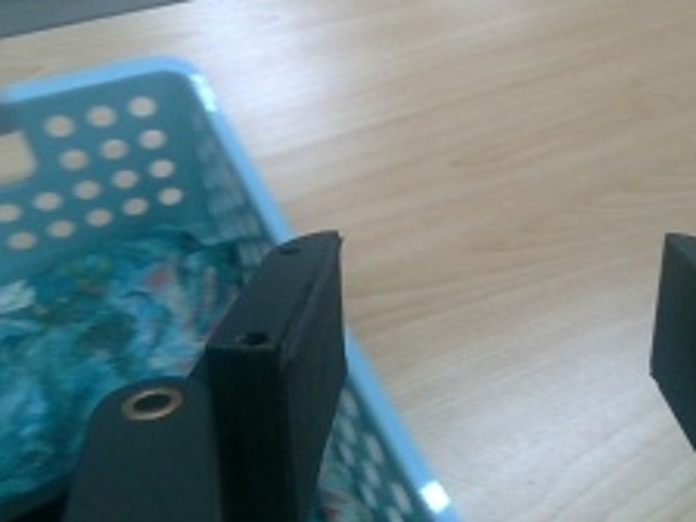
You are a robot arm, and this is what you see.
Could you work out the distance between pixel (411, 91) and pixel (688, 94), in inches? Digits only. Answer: 6.7
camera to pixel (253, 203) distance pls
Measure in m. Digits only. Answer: 0.226
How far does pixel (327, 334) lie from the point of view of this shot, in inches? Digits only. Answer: 3.7
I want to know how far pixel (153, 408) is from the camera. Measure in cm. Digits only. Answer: 7.4
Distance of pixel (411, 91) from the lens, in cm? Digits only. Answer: 39.2
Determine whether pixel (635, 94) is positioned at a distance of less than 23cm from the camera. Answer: no
